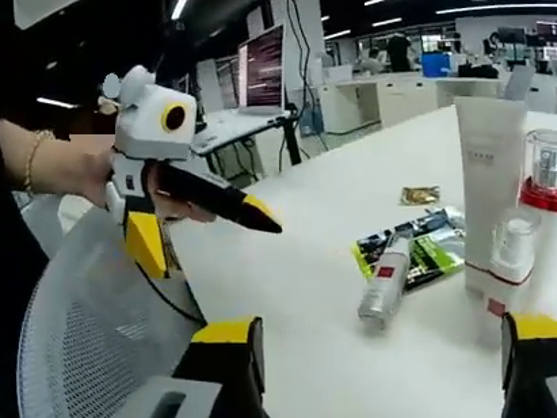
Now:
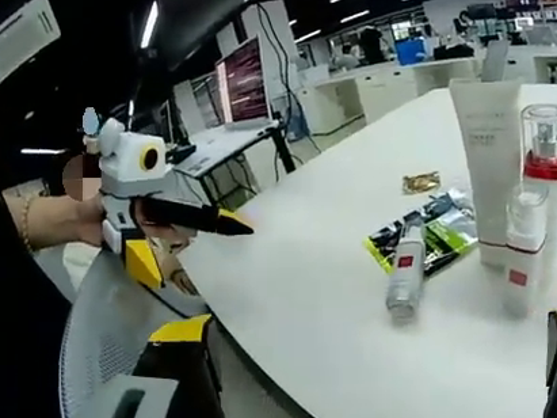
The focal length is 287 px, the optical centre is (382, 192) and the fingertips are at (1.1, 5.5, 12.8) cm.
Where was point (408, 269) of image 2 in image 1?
[387, 280]
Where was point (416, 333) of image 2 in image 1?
[386, 347]
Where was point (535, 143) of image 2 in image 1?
[536, 169]
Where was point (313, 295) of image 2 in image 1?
[292, 291]
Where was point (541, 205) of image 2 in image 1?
[530, 235]
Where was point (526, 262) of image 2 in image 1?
[506, 293]
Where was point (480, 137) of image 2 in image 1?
[479, 155]
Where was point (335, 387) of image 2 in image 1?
[294, 388]
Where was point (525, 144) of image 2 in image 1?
[525, 169]
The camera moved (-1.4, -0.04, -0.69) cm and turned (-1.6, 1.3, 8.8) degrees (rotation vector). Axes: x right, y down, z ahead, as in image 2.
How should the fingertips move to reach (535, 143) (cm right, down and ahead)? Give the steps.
In image 1: (536, 169)
Lens distortion: too large to triangulate
Depth by eye ~ 19.3 cm
Right of the camera ~ 11.6 cm
Down from the camera ~ -3.7 cm
Offset = (right, down, depth) - fingertips = (11.6, -3.7, 19.3) - (1.1, 5.5, 12.8) = (10.5, -9.2, 6.5) cm
Between the fingers? no
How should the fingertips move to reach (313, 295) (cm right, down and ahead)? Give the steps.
In image 1: (292, 291)
Lens distortion: too large to triangulate
Depth by eye ~ 32.3 cm
Right of the camera ~ -8.3 cm
Down from the camera ~ 12.4 cm
Offset = (right, down, depth) - fingertips = (-8.3, 12.4, 32.3) - (1.1, 5.5, 12.8) = (-9.4, 6.9, 19.5) cm
Between the fingers? no
